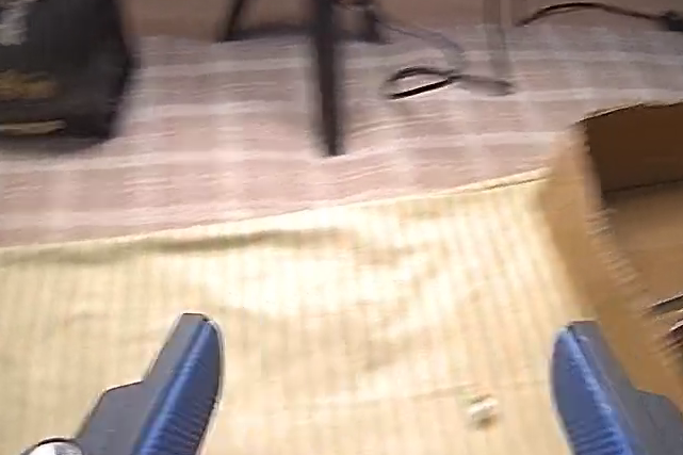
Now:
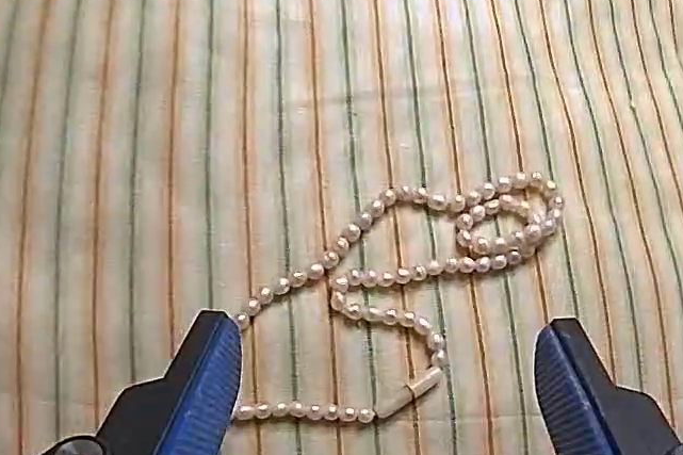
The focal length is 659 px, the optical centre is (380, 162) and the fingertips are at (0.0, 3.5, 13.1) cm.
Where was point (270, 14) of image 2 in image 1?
[43, 382]
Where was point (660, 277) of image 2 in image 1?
out of view
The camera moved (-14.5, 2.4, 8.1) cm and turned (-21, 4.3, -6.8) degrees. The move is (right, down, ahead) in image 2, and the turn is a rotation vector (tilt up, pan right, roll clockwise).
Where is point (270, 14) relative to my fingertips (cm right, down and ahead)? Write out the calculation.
Match in image 1: (43, 382)
Lens distortion: too large to triangulate
Estimated depth ~ 17.9 cm
Right of the camera = (x - centre x) * depth / focal length = (270 - 380) * 17.9 / 659 = -3.0 cm
Down from the camera = (y - centre y) * depth / focal length = (14 - 162) * 17.9 / 659 = -4.0 cm
From the fingertips = (right, down, depth) - fingertips = (-3.0, -4.0, 17.9) - (0.0, 3.5, 13.1) = (-3.0, -7.5, 4.8) cm
Between the fingers? no
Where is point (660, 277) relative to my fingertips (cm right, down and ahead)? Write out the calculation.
Match in image 1: out of view, so can't triangulate
Estimated depth ~ 17.9 cm
Right of the camera ~ 8.2 cm
Down from the camera ~ 3.4 cm
From the fingertips = (right, down, depth) - fingertips = (8.2, 3.4, 17.9) - (0.0, 3.5, 13.1) = (8.2, -0.1, 4.8) cm
Between the fingers? no
